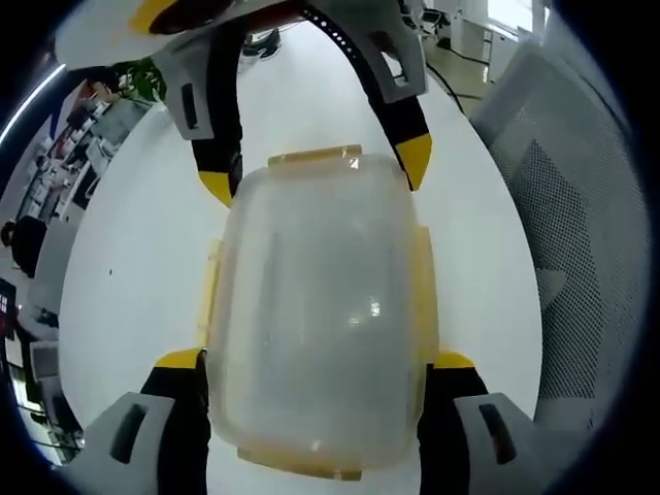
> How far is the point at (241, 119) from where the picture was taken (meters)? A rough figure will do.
Roughly 0.31 m.
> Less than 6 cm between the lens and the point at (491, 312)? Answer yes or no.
no
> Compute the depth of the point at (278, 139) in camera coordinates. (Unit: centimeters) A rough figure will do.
The point at (278, 139) sits about 26 cm away.
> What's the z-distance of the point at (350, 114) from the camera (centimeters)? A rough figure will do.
Roughly 25 cm from the viewpoint.
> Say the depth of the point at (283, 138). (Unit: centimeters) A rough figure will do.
26 cm or so.
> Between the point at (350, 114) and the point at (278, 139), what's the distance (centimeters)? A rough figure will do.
Approximately 10 cm.
